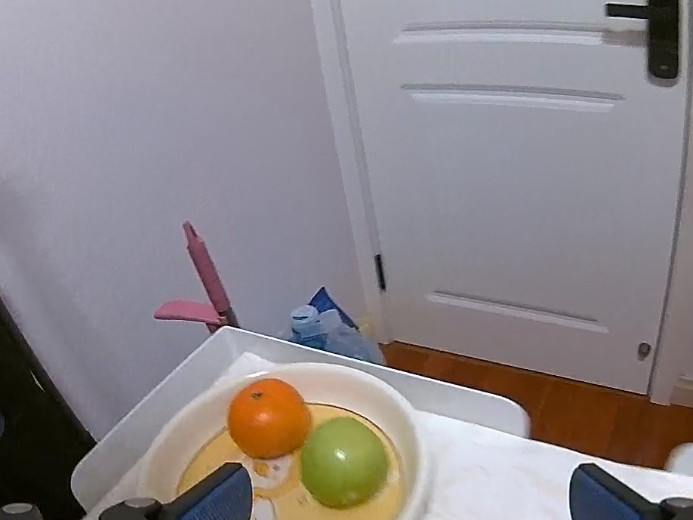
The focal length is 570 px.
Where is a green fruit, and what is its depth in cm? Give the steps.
Pixel: (343, 461)
Opposite edges: (311, 432), (374, 494)
Span in the image = √((374 − 311)² + (494 − 432)²) = 88 px
Actual span ≈ 5.5 cm
Depth = focal length × actual span ÷ span in the image = 570 × 5.5 ÷ 88 = 35.6 cm
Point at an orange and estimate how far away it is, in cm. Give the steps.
Pixel: (267, 413)
Opposite edges: (232, 437), (304, 401)
Span in the image = √((304 − 232)² + (437 − 401)²) = 80 px
Actual span ≈ 5.7 cm
Depth = focal length × actual span ÷ span in the image = 570 × 5.7 ÷ 80 = 40.6 cm
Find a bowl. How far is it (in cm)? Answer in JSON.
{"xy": [338, 386], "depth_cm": 42.1}
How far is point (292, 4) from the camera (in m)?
1.062
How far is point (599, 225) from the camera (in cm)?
117.1
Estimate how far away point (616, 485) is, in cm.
11.8
